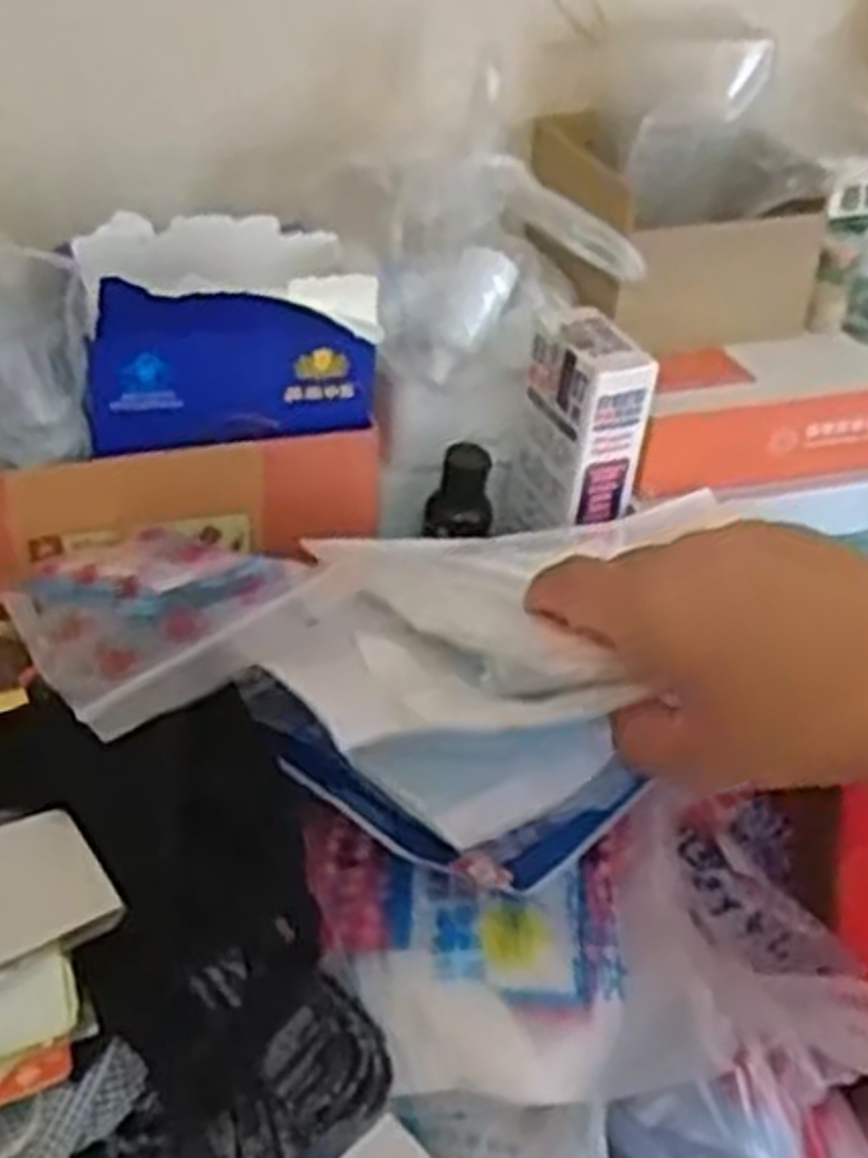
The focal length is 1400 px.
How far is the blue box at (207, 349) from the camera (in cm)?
53.6
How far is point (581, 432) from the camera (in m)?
0.580
